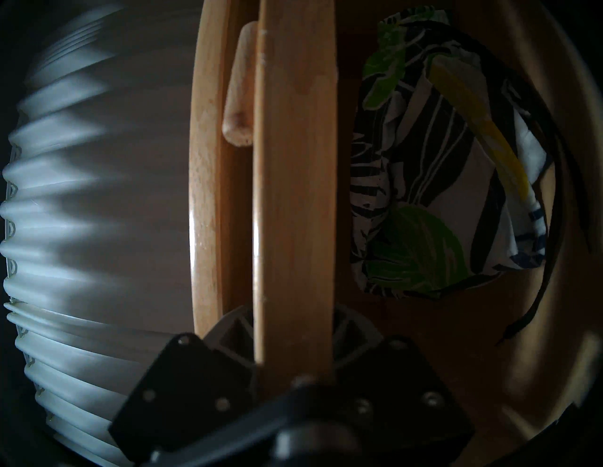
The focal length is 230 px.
Q: Distance of the surface at (218,329) relative to the surface at (105,149) in centimetres? Leave out the unit.
A: 119.9
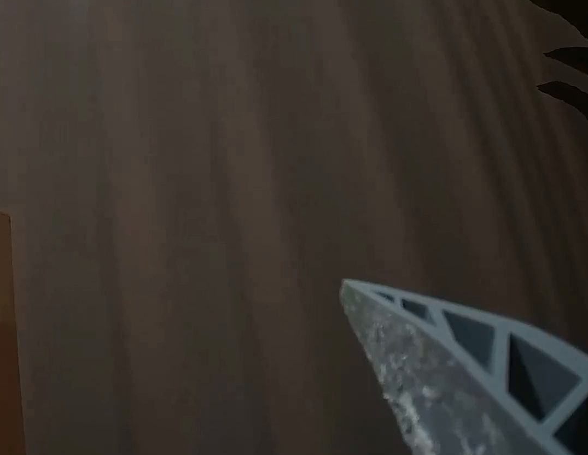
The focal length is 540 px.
Q: Distance of the surface at (169,217) relative to the surface at (473,19) in centimetres? Leave out the unit.
A: 73.4
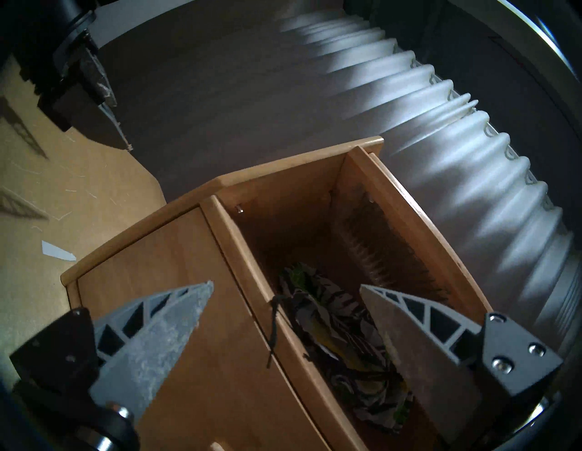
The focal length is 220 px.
Q: Distance of the surface at (328,22) relative to the surface at (242,107) in centimetres? Leave out the unit.
A: 137.6
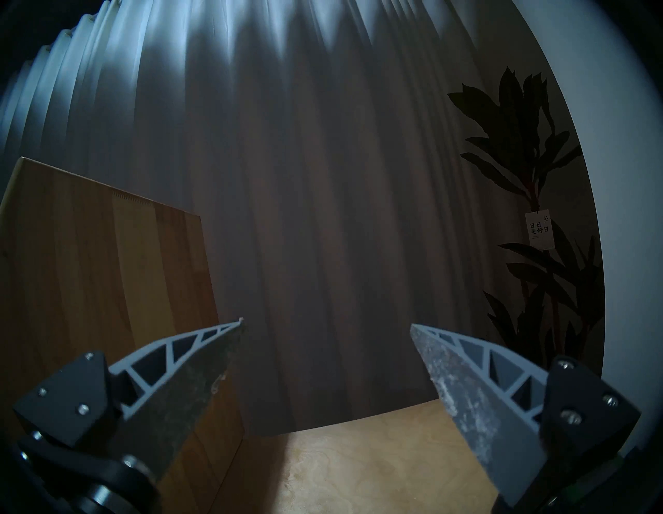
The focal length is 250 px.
Q: Distance of the surface at (471,285) relative to the surface at (264,367) in centimetres? Leave out the unit.
A: 86.4
